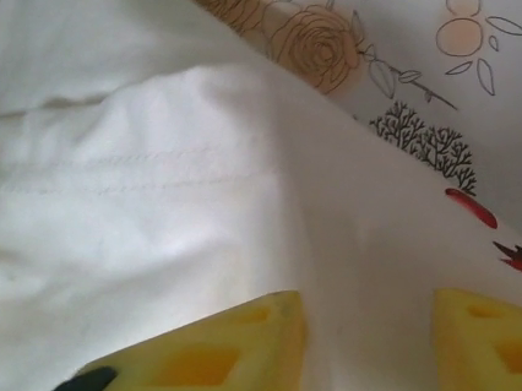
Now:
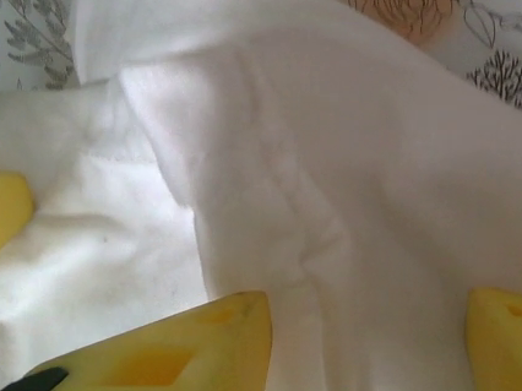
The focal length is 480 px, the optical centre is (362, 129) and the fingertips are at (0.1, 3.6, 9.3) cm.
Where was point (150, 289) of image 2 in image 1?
[58, 328]
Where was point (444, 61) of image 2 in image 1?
[350, 110]
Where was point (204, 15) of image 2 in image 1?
[126, 59]
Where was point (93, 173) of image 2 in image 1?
[2, 208]
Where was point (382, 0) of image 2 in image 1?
[297, 50]
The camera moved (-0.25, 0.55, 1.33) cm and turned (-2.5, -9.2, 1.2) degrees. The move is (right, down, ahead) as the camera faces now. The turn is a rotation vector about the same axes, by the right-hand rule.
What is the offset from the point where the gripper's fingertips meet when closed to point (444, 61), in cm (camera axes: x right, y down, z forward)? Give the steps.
Match in image 1: (350, 110)
Lens distortion: small
Corrected for the turn = (350, 110) rotated by (2.5, 9.2, -1.2) degrees = (427, 88)
Shift in y = 88 - 61 = 27 px
Pixels from centre = 88 - 129 = -41 px
Depth = (focal length × move down - pixels from centre × move ahead) / shift = (480 × 0.55 - (-41) × 1.33) / 27 = (264 - (-54.53)) / 27 = 318.53 / 27 = 11.8 cm
Right of the camera = (x - centre x) × depth / focal length = (444 - 362) × 11.8 / 480 = 2.0 cm
Down from the camera = (y - centre y) × depth / focal length = (61 - 129) × 11.8 / 480 = -1.7 cm
Offset = (right, down, depth) - fingertips = (2.0, -1.7, 11.8) - (0.1, 3.6, 9.3) = (1.9, -5.3, 2.5) cm
Between the fingers? no
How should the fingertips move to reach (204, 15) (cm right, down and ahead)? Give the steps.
Match in image 1: (126, 59)
Lens distortion: small
Corrected for the turn = (126, 59) rotated by (2.5, 9.2, -1.2) degrees = (213, 46)
Shift in y = 46 - 15 = 31 px
Pixels from centre = 46 - 129 = -83 px
Depth = (focal length × move down - pixels from centre × move ahead) / shift = (480 × 0.55 - (-83) × 1.33) / 31 = (264 - (-110.39)) / 31 = 374.39 / 31 = 12.1 cm
Right of the camera = (x - centre x) × depth / focal length = (204 - 362) × 12.1 / 480 = -4.0 cm
Down from the camera = (y - centre y) × depth / focal length = (15 - 129) × 12.1 / 480 = -2.9 cm
Offset = (right, down, depth) - fingertips = (-4.0, -2.9, 12.1) - (0.1, 3.6, 9.3) = (-4.1, -6.5, 2.8) cm
Between the fingers? no
